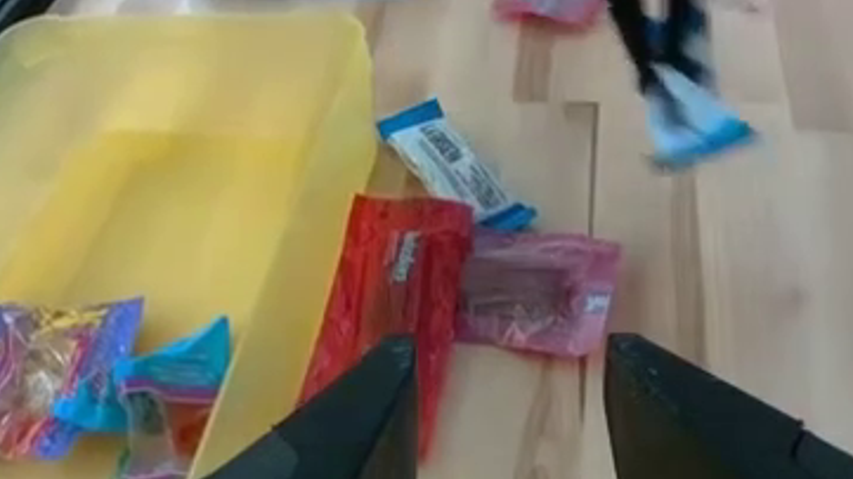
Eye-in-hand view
1. What about the pink packet at (537,291), within 0.5 m of the jaw tips?
Yes
2. Estimate depth: the red packet at (400,281). I need it in metres. Leave out the unit.
0.303
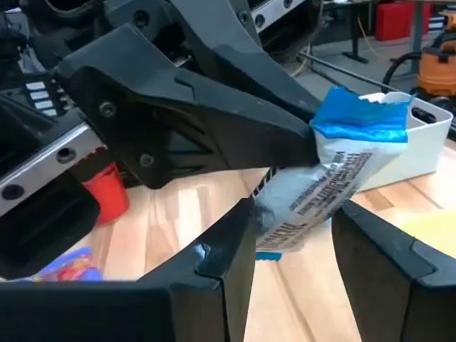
3. What about the blue-and-white bar at (337,172), within 0.01 m of the jaw tips?
No
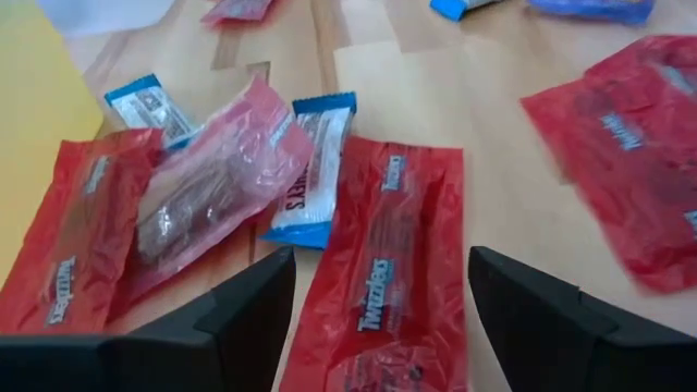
4. What about the red packet, within 0.04 m of the jaw tips?
Yes
